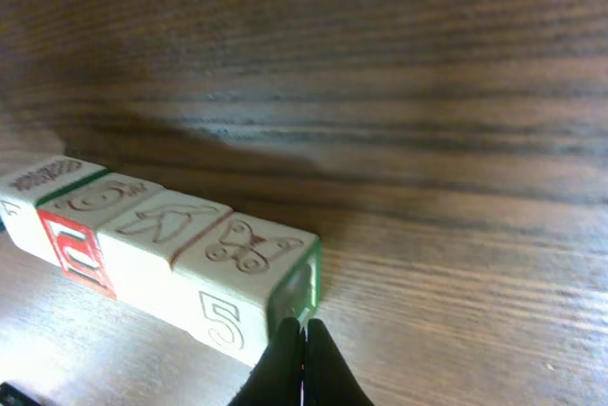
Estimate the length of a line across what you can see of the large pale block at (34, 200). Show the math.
Actual size ≈ 3.7 cm
Edge pixels: (12, 240), (60, 155)
Apparent size = √((60 − 12)² + (240 − 155)²) = 98 px
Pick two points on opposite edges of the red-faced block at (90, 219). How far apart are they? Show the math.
Actual size ≈ 3.9 cm
Edge pixels: (66, 275), (110, 174)
Apparent size = √((110 − 66)² + (275 − 174)²) = 110 px
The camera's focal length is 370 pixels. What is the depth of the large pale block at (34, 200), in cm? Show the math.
Depth = focal length × actual size / apparent size = 370 × 3.7 / 98 = 14.0 cm
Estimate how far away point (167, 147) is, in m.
0.122
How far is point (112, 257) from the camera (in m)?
0.110
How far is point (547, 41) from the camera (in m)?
0.063
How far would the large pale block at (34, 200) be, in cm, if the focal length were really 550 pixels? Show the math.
Depth = focal length × actual size / apparent size = 550 × 3.7 / 98 = 20.8 cm
